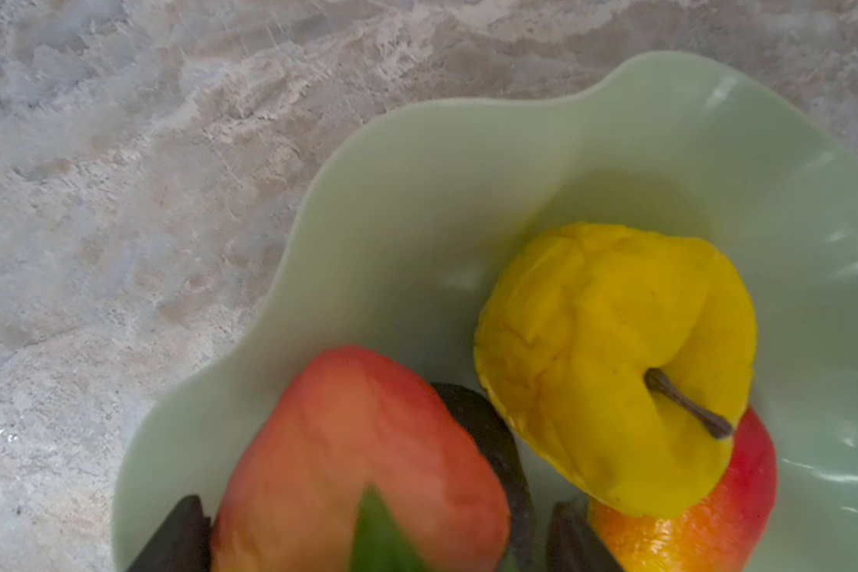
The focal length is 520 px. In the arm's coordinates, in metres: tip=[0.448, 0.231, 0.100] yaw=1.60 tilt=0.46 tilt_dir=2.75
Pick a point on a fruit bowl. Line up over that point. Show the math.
Fruit bowl: pixel (679, 150)
Going straight down, the gripper lands at: (351, 378)
Gap right in the image ≈ 0.078 m
Gap up in the image ≈ 0.066 m
Image right, in the arm's axes = (cos(yaw), sin(yaw)) = (cos(1.60), sin(1.60)) = (-0.029, 1.000)
Image up, in the arm's axes = (-sin(yaw), cos(yaw)) = (-1.000, -0.029)
Move = gap right × image right + gap up × image up = 0.078 × (-0.029, 1.000) + 0.066 × (-1.000, -0.029) = (-0.068, 0.076) m
Target = tip + move = (0.448, 0.231) + (-0.068, 0.076) = (0.380, 0.307) m
Distance to move = √((-0.068)² + 0.076²) = 0.102 m
Lined up to begin with (within 0.02 m)? 0.102 ≥ 0.02, so no
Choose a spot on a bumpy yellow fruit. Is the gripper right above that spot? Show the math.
Bumpy yellow fruit: pixel (612, 301)
Going straight down, the gripper lands at: (351, 378)
Gap right in the image ≈ 0.055 m
Gap up in the image ≈ 0.032 m
Image right, in the arm's axes = (cos(yaw), sin(yaw)) = (cos(1.60), sin(1.60)) = (-0.029, 1.000)
Image up, in the arm's axes = (-sin(yaw), cos(yaw)) = (-1.000, -0.029)
Move = gap right × image right + gap up × image up = 0.055 × (-0.029, 1.000) + 0.032 × (-1.000, -0.029) = (-0.034, 0.054) m
Target = tip + move = (0.448, 0.231) + (-0.034, 0.054) = (0.414, 0.285) m
Distance to move = √((-0.034)² + 0.054²) = 0.064 m
Lined up (within 0.02 m)? 0.064 ≥ 0.02, so no
